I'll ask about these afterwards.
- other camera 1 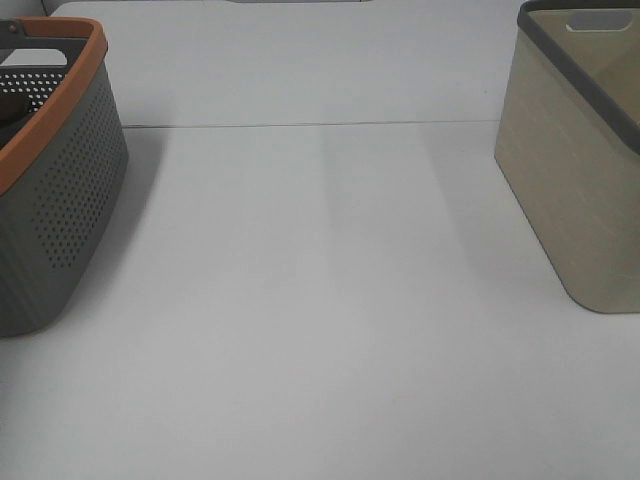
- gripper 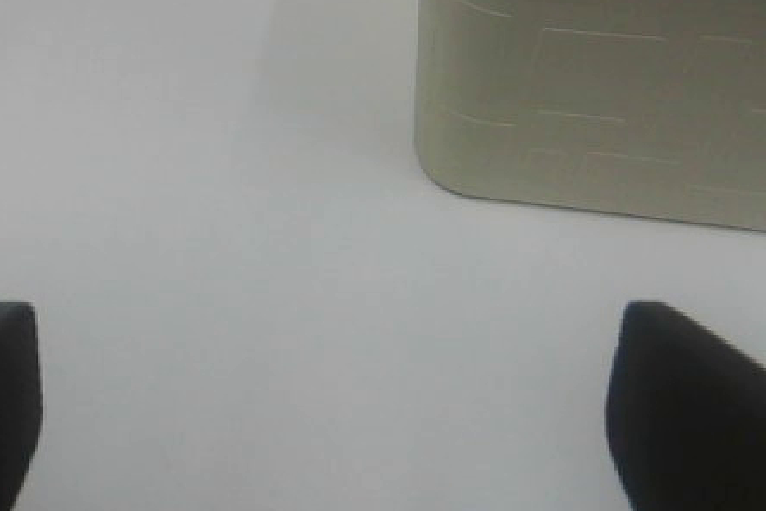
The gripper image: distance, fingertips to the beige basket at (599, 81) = 26 cm
